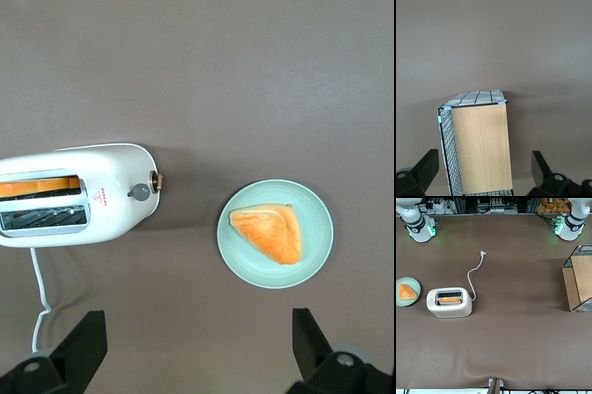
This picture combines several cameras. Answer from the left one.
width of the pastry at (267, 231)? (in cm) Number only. 10.0
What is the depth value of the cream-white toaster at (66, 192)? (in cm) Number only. 43.1
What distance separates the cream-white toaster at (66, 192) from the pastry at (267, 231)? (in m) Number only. 0.310
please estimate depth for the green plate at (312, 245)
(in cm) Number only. 56.0
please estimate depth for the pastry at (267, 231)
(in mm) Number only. 522
